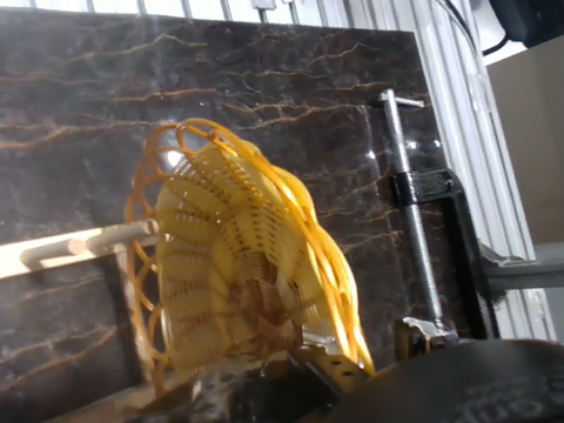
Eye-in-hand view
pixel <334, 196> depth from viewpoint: 553mm.
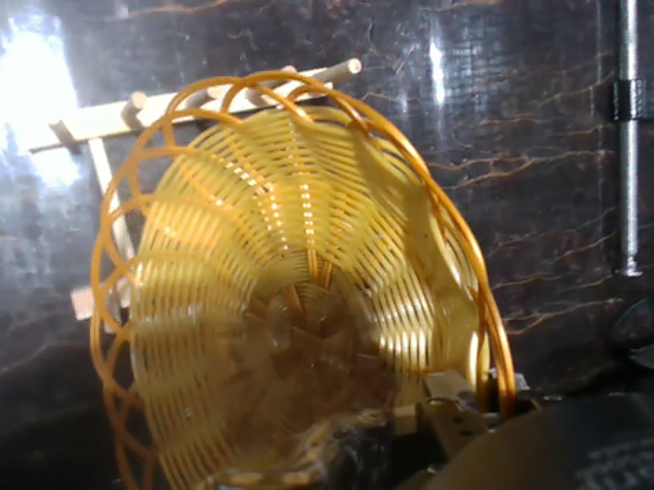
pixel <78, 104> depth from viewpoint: 426mm.
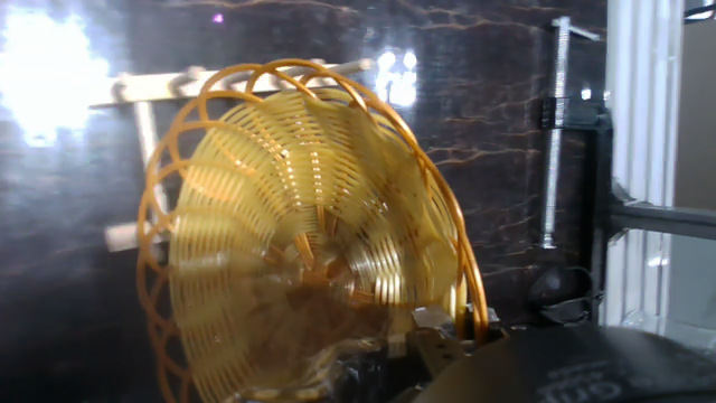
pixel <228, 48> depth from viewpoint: 444mm.
